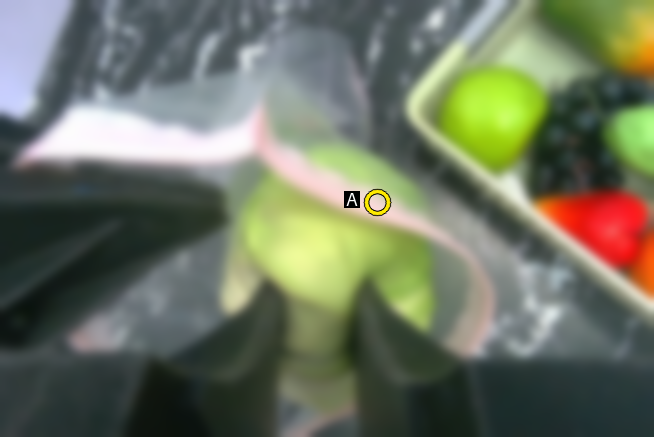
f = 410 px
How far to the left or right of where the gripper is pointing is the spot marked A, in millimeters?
right by 19
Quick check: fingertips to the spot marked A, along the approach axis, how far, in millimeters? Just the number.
9
